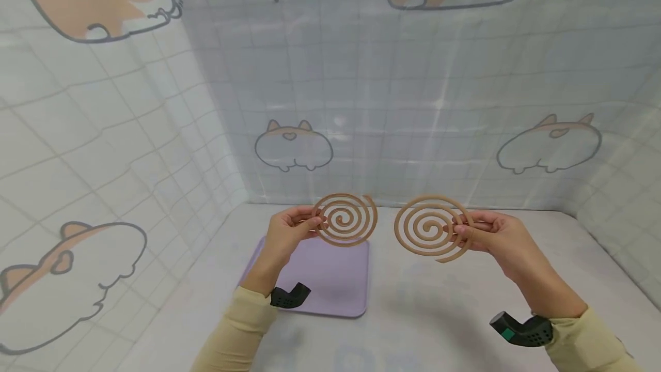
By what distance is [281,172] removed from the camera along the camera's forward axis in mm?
697

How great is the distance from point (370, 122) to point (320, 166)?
19.8cm

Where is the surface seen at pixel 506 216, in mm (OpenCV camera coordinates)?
(233, 46, 334)

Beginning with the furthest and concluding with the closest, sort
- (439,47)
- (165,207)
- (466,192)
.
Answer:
1. (466,192)
2. (165,207)
3. (439,47)

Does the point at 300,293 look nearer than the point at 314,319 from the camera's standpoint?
Yes

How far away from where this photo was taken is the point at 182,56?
48.0 centimetres

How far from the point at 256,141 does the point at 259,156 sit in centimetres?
5.3

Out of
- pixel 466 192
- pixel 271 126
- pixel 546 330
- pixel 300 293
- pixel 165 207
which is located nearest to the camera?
pixel 546 330

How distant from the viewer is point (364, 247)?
0.616 metres

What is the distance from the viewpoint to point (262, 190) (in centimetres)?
76.2

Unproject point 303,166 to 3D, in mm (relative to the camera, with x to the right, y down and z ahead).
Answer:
(-101, -60, 678)

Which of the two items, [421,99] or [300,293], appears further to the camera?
[421,99]

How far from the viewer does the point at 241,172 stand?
2.365 feet

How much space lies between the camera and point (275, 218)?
1.271 feet

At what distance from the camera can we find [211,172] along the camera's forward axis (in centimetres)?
65.2

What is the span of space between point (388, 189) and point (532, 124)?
360mm

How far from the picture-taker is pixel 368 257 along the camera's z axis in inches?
23.25

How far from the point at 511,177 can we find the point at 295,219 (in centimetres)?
57.1

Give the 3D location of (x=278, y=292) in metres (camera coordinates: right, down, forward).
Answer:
(-0.094, 0.181, 0.369)

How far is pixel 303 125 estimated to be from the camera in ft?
1.896

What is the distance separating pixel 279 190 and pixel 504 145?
62.0 centimetres

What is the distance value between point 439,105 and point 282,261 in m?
0.461

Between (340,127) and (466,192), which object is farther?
(466,192)
